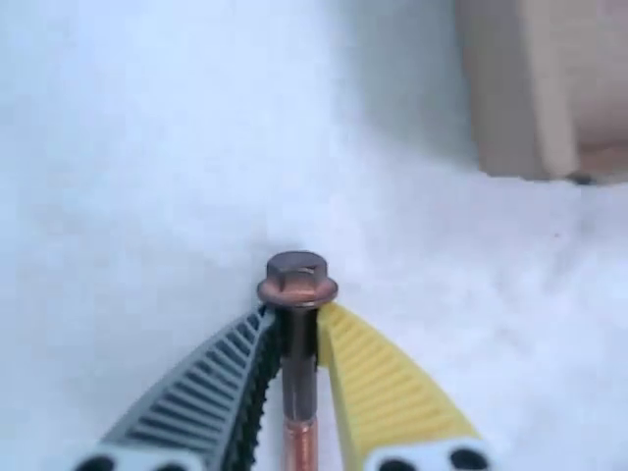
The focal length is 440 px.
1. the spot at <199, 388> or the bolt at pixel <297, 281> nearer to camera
Looks like the spot at <199, 388>.
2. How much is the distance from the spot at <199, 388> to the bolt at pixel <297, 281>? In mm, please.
That's roughly 38 millimeters.
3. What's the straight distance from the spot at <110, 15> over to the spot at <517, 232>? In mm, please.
Somewhere around 148 millimeters.
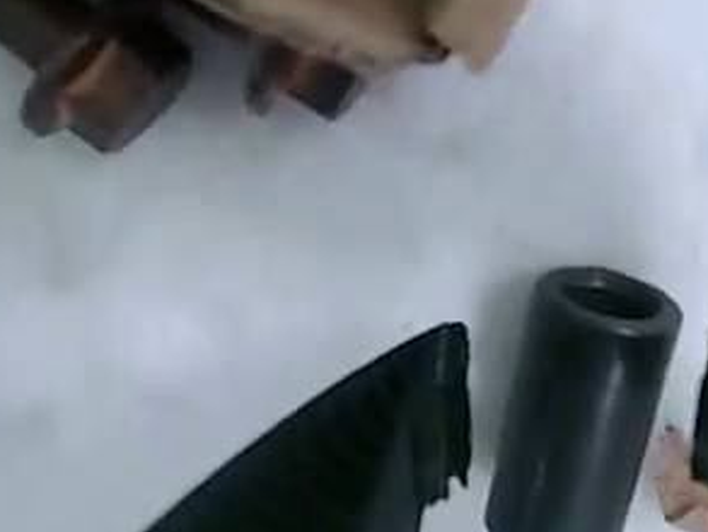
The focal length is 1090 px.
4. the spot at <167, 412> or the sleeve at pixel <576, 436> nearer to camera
Looks like the sleeve at pixel <576, 436>.
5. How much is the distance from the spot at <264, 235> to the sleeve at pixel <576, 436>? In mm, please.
That's roughly 52 millimeters.
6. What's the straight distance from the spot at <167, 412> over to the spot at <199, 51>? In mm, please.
Somewhere around 54 millimeters.
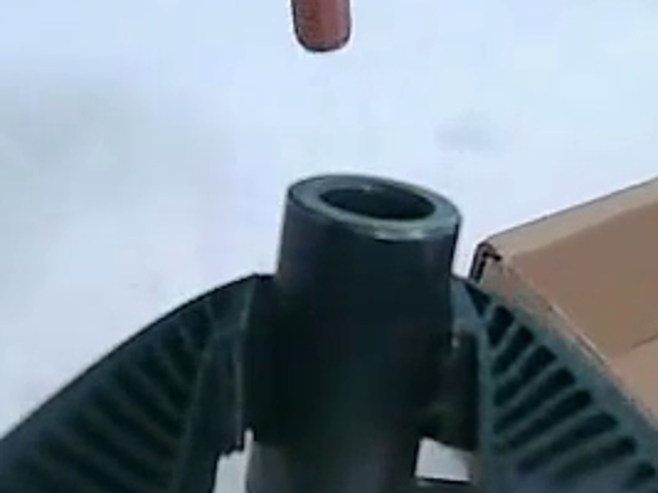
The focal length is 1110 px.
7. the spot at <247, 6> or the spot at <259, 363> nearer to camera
Looks like the spot at <259, 363>.
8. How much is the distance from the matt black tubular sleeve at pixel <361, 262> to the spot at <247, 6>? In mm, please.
That's roughly 297 millimeters.
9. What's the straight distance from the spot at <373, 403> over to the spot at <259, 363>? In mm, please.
Somewhere around 14 millimeters.
